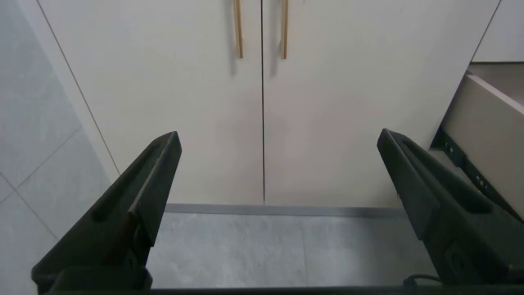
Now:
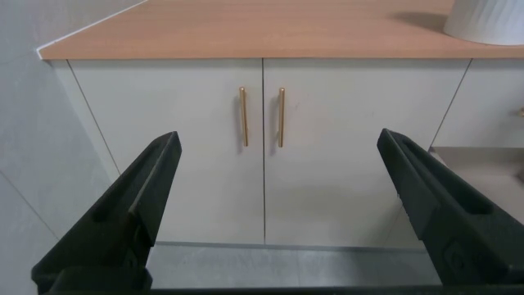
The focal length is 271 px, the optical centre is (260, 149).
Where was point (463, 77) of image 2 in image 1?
out of view
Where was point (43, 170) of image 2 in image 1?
out of view
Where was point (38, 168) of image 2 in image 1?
out of view
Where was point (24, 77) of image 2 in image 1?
out of view
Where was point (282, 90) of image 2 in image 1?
out of view
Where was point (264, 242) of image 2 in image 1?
[263, 202]
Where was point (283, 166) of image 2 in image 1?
[286, 94]
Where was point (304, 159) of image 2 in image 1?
[312, 83]
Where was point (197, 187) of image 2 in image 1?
[183, 125]
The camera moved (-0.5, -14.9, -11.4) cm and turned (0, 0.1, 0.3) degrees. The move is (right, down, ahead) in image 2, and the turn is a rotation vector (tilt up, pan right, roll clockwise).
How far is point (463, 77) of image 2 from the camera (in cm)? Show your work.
In image 1: out of view, so can't triangulate
Estimated depth ≈ 48.4 cm
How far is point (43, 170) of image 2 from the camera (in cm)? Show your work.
In image 1: out of view, so can't triangulate
Estimated depth ≈ 50.3 cm
